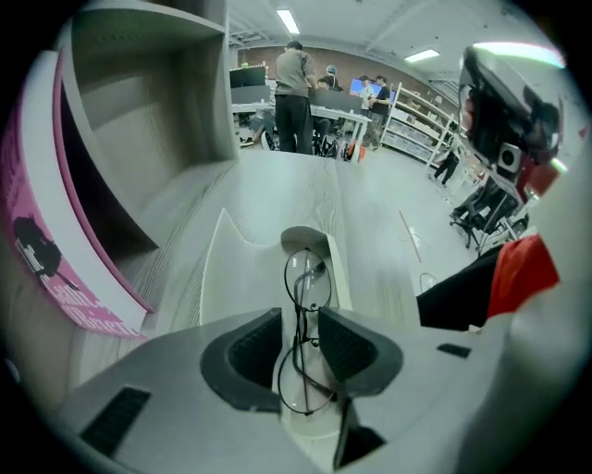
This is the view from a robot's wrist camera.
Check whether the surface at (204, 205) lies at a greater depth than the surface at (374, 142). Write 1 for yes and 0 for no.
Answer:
0
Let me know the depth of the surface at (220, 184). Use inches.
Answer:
8.9 inches
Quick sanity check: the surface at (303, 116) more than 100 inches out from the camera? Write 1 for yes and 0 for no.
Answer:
0
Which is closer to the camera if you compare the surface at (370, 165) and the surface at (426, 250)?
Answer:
The surface at (426, 250)
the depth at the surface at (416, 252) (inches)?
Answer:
39.3 inches
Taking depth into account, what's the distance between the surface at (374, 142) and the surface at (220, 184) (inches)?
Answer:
172.3 inches
